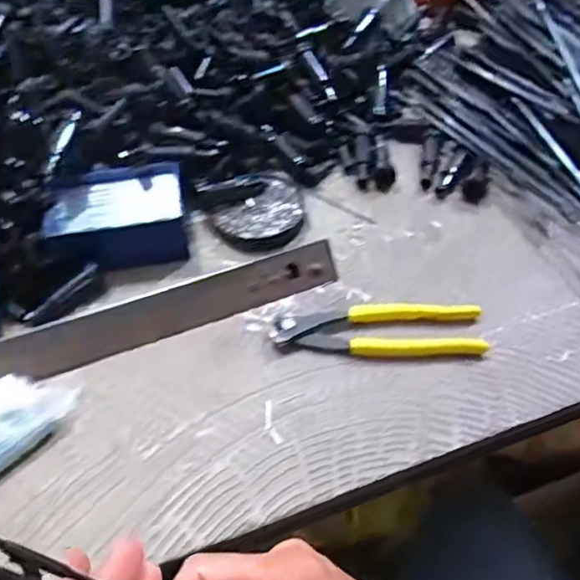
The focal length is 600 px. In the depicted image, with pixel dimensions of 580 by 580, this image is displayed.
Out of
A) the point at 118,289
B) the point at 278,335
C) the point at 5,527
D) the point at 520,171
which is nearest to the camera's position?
the point at 5,527

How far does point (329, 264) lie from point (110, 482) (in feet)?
0.80

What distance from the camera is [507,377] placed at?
0.45 m

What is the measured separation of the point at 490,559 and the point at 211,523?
1.213 ft

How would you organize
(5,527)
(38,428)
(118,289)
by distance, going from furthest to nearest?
(118,289)
(38,428)
(5,527)

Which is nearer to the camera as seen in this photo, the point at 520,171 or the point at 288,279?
the point at 288,279

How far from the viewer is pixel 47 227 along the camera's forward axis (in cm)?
52.0

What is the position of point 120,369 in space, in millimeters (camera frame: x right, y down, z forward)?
(-128, 63, 471)

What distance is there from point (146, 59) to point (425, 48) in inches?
12.42

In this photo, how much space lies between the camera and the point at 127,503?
0.40m

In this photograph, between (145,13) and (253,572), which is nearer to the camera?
(253,572)

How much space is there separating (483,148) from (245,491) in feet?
1.35

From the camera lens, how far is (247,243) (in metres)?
0.55

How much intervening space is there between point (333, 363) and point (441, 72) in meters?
0.38

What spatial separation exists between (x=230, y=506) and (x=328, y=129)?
38.8 cm

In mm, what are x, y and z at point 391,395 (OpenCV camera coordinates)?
(76, 80, 442)

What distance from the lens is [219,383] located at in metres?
0.45

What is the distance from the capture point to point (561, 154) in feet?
1.92

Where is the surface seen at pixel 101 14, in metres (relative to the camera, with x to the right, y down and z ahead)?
(-0.170, -0.249, 0.609)

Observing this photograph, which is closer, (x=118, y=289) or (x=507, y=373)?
(x=507, y=373)

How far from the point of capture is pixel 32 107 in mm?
551

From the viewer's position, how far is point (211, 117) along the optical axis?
0.59 meters

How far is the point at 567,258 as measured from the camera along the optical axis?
525 millimetres
